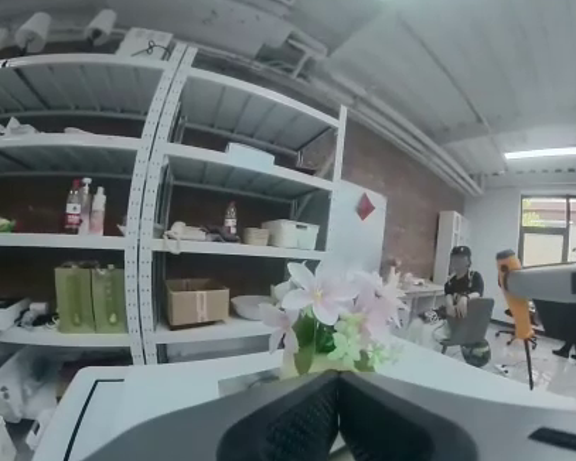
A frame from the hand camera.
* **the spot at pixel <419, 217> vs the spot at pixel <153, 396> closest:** spot at pixel <153, 396>
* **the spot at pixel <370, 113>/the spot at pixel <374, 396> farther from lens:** spot at pixel <370, 113>
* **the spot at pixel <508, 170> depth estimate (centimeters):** 264.5
